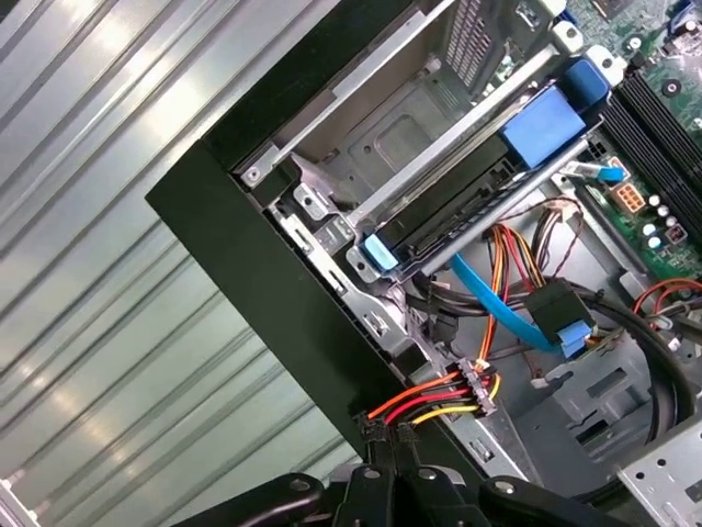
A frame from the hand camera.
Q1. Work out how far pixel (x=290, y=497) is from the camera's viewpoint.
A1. 10.2 centimeters

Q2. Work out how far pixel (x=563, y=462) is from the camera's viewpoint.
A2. 26.1 centimeters

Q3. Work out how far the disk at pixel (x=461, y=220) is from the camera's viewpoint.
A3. 18.8 centimeters

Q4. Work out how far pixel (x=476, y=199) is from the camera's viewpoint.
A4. 18.5 centimeters

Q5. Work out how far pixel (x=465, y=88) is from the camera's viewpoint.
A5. 30.3 centimeters

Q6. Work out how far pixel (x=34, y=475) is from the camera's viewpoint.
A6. 41.3 centimeters

